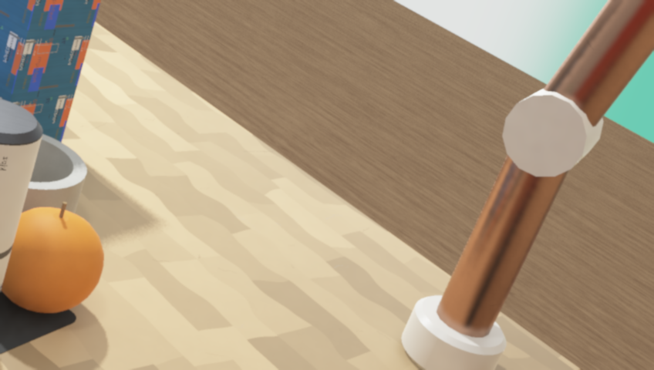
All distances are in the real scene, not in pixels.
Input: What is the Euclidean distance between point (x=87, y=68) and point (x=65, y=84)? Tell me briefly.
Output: Around 21.9 cm, point to point.
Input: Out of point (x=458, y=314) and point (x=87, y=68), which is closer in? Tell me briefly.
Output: Point (x=458, y=314) is closest.
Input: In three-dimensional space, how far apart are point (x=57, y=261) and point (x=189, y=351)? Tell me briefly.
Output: About 10.7 cm apart.
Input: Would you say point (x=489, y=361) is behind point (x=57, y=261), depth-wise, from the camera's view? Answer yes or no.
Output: yes
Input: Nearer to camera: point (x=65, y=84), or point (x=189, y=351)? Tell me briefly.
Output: The nearer one is point (x=189, y=351).
